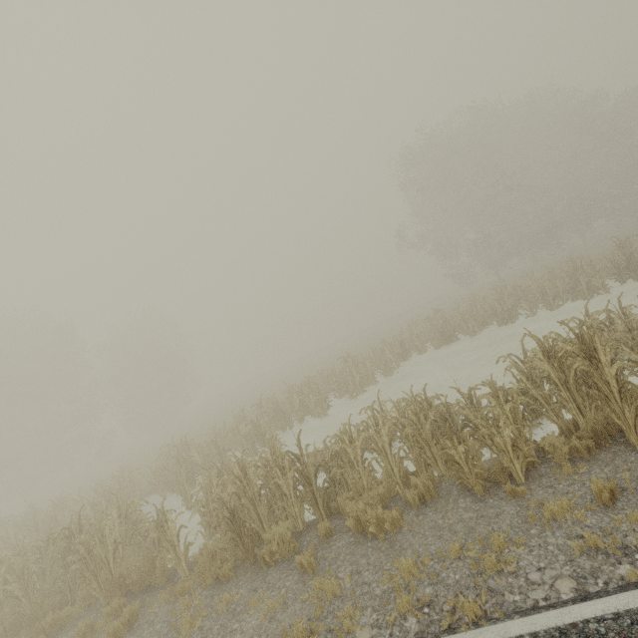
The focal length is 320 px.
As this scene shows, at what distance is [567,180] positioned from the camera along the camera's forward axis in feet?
106

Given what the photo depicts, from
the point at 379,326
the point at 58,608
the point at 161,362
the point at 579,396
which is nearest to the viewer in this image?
the point at 579,396

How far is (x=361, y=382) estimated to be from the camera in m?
16.2

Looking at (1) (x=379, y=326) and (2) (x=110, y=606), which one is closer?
(2) (x=110, y=606)

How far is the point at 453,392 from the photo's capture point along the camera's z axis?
1258 centimetres

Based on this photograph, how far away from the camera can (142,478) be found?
18172 millimetres

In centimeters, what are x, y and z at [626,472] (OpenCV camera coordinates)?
(392, 195, 406)

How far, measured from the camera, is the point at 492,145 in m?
30.5

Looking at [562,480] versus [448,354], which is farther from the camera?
[448,354]

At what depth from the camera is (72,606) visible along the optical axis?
788cm

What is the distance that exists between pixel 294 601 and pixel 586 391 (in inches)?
240

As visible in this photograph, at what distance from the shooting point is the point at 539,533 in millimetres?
4137

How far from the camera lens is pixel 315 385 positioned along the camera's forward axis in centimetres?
1622

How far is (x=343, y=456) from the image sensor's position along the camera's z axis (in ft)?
24.1

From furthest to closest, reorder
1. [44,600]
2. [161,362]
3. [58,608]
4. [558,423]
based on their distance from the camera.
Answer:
1. [161,362]
2. [44,600]
3. [58,608]
4. [558,423]

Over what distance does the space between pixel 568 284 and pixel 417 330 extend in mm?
8241

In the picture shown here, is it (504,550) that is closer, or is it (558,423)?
(504,550)

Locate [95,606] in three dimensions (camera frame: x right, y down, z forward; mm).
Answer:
(-5152, 6621, 7344)

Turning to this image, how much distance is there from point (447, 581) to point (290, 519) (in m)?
3.74

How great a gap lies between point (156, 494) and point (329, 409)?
927 cm
